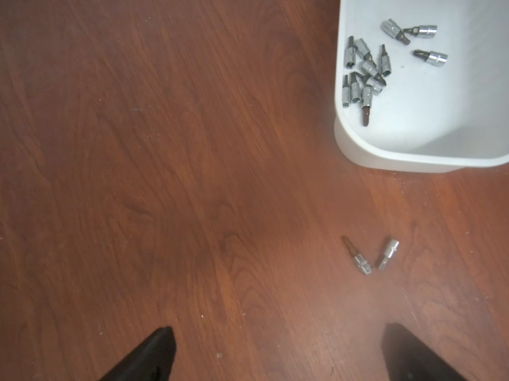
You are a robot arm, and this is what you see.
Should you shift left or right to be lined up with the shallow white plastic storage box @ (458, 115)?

right

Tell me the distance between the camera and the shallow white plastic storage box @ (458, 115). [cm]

roughly 25 centimetres

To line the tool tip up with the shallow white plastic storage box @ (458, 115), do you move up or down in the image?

up

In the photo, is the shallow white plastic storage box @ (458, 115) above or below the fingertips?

above

